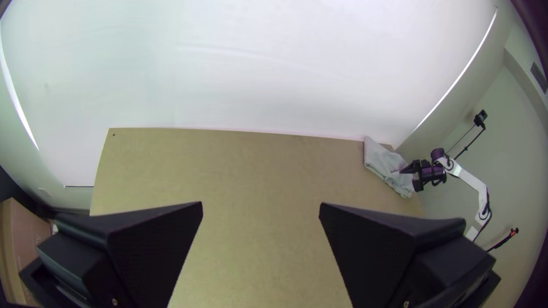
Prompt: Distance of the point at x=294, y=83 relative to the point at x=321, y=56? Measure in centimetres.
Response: 10.6 cm

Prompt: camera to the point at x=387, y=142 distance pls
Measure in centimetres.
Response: 96.6 cm

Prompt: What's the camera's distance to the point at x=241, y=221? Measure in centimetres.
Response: 42.7 cm

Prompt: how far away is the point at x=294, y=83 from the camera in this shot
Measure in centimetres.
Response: 51.0 cm

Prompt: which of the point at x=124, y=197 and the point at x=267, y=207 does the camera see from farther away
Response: the point at x=267, y=207

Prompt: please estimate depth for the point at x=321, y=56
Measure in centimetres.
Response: 45.3 cm

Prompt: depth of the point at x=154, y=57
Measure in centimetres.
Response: 34.3 cm

